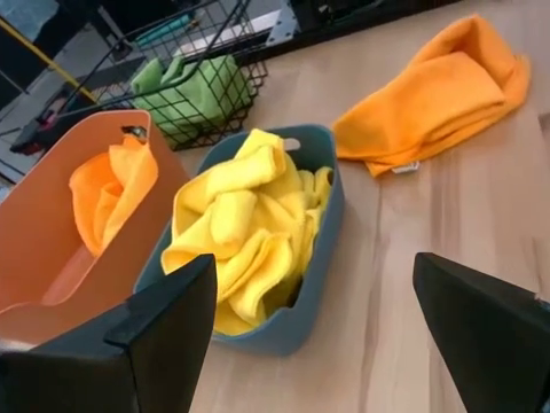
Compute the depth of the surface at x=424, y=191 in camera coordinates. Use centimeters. 35.2 cm.
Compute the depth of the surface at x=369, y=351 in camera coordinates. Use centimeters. 28.2 cm.
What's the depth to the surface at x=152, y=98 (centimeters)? 52.1 cm.
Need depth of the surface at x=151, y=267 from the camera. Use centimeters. 33.5 cm.
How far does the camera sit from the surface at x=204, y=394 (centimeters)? 31.6 cm.
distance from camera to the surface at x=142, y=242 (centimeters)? 43.5 cm.
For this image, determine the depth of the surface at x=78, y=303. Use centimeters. 36.9 cm.
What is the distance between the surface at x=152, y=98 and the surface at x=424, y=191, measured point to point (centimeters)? 38.0 cm.
